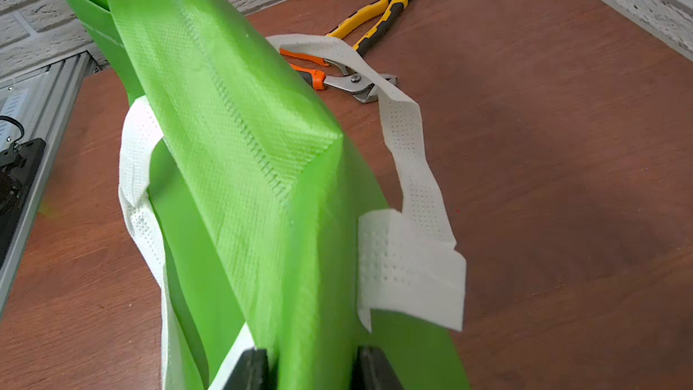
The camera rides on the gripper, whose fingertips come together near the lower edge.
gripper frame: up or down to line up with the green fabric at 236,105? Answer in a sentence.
You'd move up.
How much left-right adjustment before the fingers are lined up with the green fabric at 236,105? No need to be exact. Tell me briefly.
Just about 3 cm left.
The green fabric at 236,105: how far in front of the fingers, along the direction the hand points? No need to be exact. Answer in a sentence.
The green fabric at 236,105 is 5 cm ahead.
